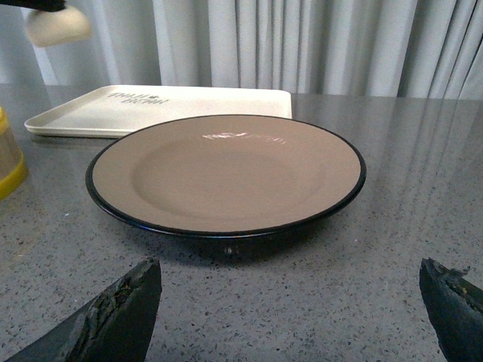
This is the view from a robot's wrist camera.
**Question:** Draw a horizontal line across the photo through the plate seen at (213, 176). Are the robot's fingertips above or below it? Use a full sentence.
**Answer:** The robot's fingertips appear below the plate seen at (213, 176) in the photo.

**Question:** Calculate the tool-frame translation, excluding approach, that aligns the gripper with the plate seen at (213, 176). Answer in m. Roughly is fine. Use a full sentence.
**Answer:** It's 0.05 meters left and 0.07 meters down in the gripper's frame.

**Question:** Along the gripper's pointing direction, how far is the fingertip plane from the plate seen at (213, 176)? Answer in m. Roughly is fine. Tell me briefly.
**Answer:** Around 0.20 meters forward.

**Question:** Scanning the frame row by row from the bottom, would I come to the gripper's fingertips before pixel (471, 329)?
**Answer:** No.

